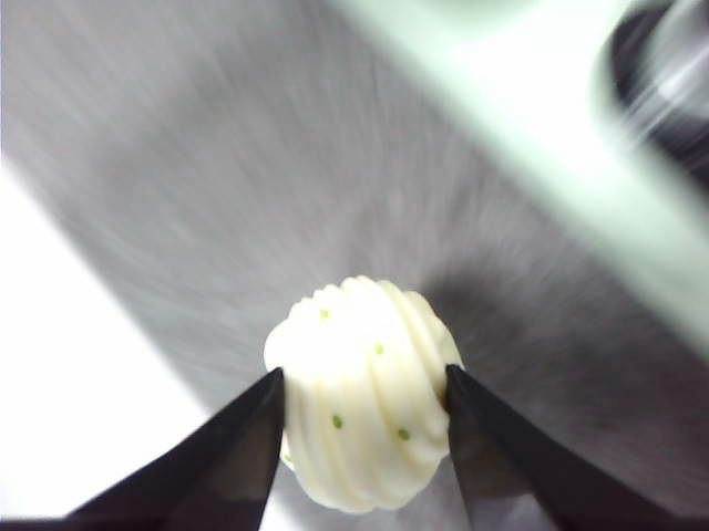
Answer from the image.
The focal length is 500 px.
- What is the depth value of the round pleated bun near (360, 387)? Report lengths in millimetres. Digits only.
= 110
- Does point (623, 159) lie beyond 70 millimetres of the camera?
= Yes
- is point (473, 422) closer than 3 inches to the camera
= No
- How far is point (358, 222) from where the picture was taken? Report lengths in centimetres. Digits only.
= 20.2
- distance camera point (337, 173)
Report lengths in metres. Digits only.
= 0.206
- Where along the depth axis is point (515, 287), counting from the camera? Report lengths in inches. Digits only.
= 7.4
